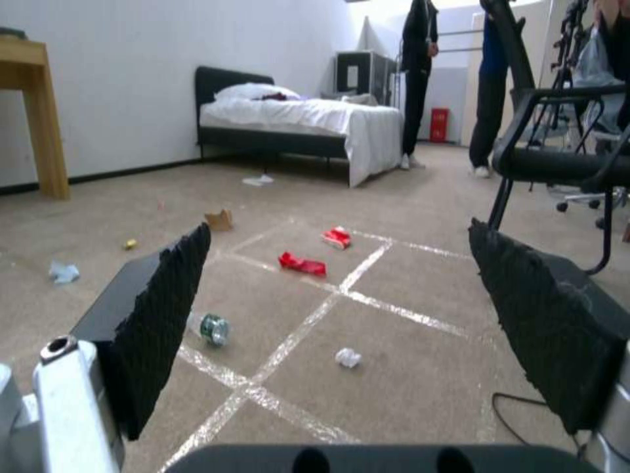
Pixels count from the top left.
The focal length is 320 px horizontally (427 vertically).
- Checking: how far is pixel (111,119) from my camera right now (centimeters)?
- 290.7 centimeters
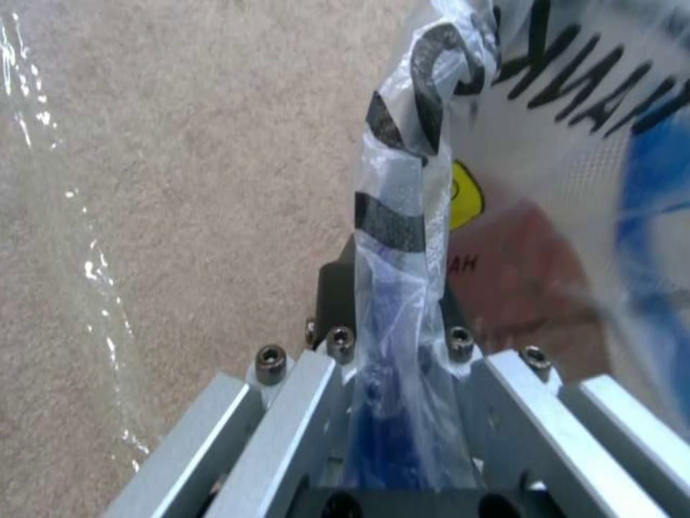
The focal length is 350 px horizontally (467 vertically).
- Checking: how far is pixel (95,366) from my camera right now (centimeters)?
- 28.9 centimeters
